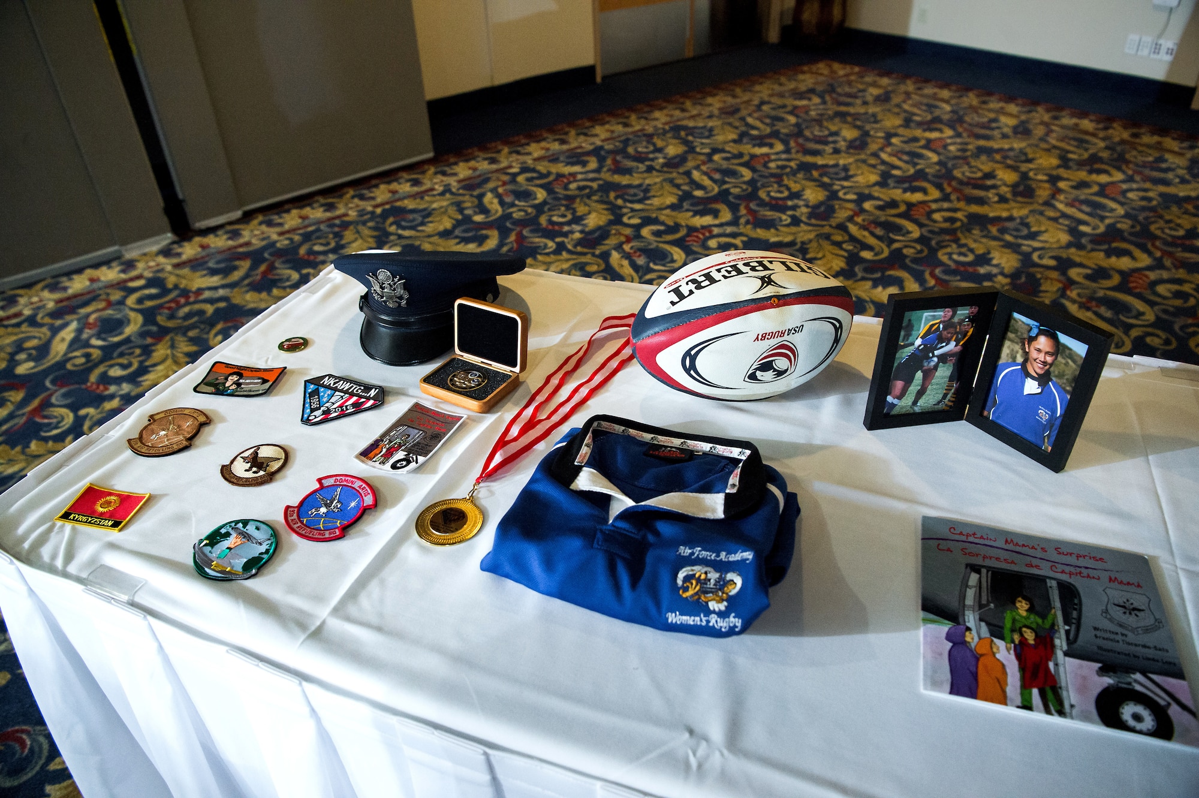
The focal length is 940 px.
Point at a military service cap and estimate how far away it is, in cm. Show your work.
Pixel: (417, 297)
Opposite edges: (362, 319), (523, 259)
Apparent size = √((523 - 362)² + (319 - 259)²) = 172 px
Actual size ≈ 22.4 cm
Depth = focal length × actual size / apparent size = 940 × 22.4 / 172 = 122.4 cm
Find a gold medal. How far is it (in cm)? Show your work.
Pixel: (531, 425)
Opposite edges: (423, 538), (632, 315)
Apparent size = √((632 - 423)² + (538 - 315)²) = 306 px
Actual size ≈ 36.3 cm
Depth = focal length × actual size / apparent size = 940 × 36.3 / 306 = 111.5 cm
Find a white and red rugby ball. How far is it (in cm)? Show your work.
Pixel: (741, 326)
Opposite edges: (633, 340), (851, 309)
Apparent size = √((851 - 633)² + (340 - 309)²) = 220 px
Actual size ≈ 26.7 cm
Depth = focal length × actual size / apparent size = 940 × 26.7 / 220 = 114.1 cm
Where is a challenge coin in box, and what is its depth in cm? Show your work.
Pixel: (481, 356)
Opposite edges: (455, 404), (507, 308)
Apparent size = √((507 - 455)² + (404 - 308)²) = 109 px
Actual size ≈ 14.0 cm
Depth = focal length × actual size / apparent size = 940 × 14.0 / 109 = 120.7 cm
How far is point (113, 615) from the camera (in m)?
0.940
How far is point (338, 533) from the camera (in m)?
1.002
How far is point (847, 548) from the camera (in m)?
0.980
